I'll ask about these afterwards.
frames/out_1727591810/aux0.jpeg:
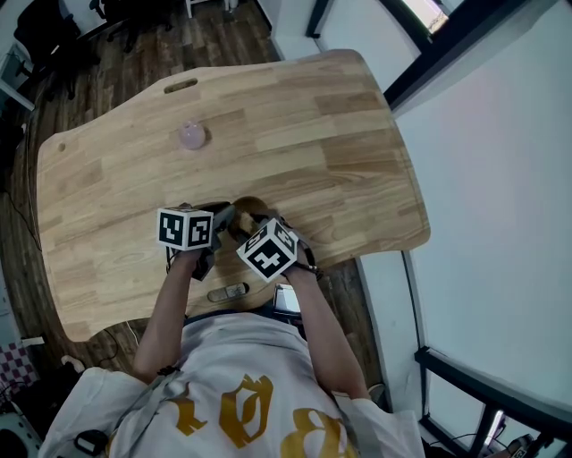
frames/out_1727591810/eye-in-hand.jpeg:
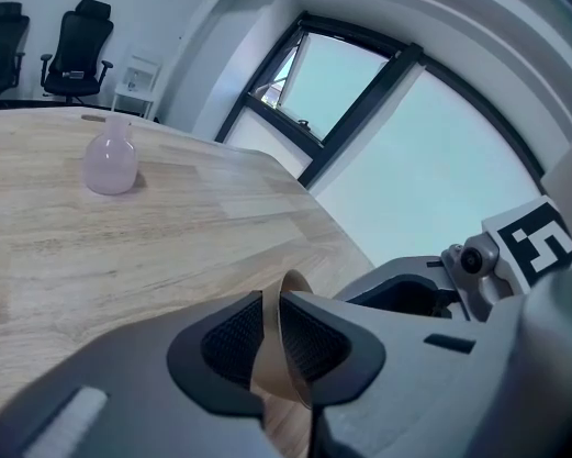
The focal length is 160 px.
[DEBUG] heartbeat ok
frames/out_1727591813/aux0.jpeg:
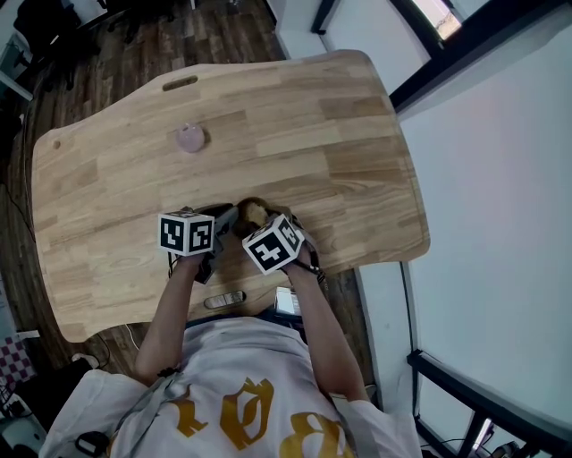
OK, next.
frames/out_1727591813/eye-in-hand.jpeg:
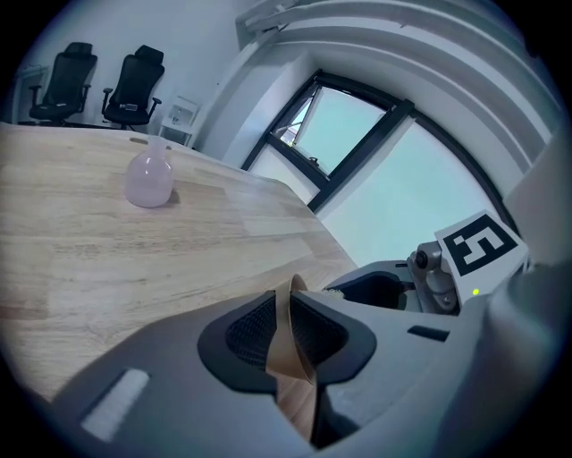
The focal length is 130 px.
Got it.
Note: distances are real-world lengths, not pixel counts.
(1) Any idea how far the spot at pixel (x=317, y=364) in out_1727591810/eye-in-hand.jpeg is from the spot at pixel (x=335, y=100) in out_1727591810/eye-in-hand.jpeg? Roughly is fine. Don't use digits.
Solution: Fifty-five inches
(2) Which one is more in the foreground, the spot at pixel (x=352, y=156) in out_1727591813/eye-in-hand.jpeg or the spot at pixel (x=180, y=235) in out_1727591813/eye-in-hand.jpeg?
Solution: The spot at pixel (x=180, y=235) in out_1727591813/eye-in-hand.jpeg
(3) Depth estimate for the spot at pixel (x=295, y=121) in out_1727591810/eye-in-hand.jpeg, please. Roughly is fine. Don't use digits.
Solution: Fifty inches
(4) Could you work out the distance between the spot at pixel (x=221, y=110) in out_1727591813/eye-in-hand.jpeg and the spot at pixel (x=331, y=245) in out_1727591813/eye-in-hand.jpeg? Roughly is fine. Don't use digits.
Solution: Eighty-one inches
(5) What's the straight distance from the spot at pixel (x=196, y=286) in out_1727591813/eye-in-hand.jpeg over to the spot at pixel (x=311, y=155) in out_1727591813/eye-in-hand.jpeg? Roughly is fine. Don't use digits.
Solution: Fifty-nine inches
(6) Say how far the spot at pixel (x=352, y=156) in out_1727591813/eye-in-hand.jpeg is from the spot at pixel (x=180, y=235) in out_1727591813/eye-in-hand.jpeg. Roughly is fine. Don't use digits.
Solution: Forty inches
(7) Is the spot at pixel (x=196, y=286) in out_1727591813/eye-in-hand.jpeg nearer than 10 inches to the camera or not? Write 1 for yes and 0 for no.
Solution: 1
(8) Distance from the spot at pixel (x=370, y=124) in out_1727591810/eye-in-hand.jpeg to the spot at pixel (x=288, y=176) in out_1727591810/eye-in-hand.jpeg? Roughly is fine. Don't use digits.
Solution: Twenty-five inches
